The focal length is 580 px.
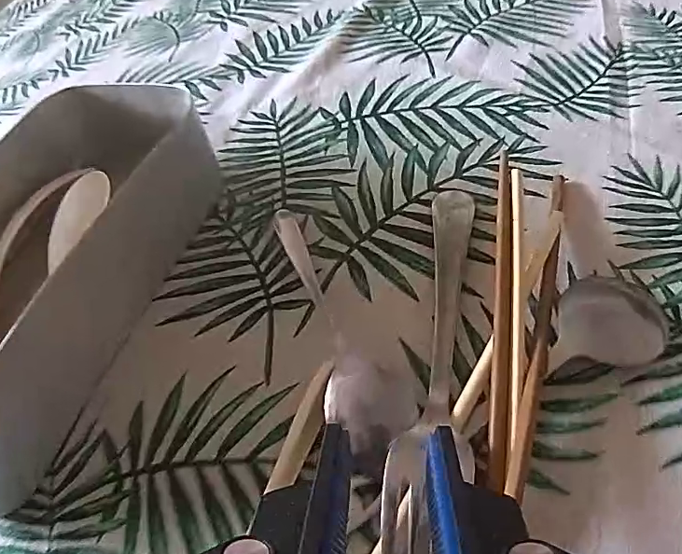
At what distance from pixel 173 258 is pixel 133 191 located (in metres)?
0.046

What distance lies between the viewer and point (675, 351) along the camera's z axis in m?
0.188

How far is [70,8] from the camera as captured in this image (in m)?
0.566

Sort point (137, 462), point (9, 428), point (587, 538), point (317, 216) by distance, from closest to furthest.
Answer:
point (587, 538)
point (9, 428)
point (137, 462)
point (317, 216)

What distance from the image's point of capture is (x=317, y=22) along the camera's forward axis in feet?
1.301

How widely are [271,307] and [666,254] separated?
16.8 centimetres

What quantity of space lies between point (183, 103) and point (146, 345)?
0.115 metres

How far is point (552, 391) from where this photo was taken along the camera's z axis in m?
0.189

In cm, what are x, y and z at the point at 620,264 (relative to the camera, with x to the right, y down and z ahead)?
(11.5, -0.6, 21.7)

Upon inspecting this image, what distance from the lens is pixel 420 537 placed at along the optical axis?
0.534 ft

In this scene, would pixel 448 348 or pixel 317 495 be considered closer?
pixel 317 495

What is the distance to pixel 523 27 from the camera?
351mm

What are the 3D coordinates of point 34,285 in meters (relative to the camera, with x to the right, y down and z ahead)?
(-0.159, 0.003, 0.267)

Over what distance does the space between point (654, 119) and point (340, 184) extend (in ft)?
0.574

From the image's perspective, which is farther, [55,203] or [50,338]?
[55,203]

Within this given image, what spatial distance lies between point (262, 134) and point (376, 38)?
119 millimetres

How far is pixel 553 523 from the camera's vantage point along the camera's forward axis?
0.159 meters

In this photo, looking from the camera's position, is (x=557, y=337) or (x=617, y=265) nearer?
(x=557, y=337)

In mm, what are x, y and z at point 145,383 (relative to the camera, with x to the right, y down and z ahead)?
(-80, 42, 220)

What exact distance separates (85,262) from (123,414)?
0.061m

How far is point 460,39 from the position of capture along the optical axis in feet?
1.146

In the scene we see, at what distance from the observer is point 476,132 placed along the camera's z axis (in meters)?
0.283

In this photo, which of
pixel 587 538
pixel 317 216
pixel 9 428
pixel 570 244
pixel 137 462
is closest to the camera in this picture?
pixel 587 538
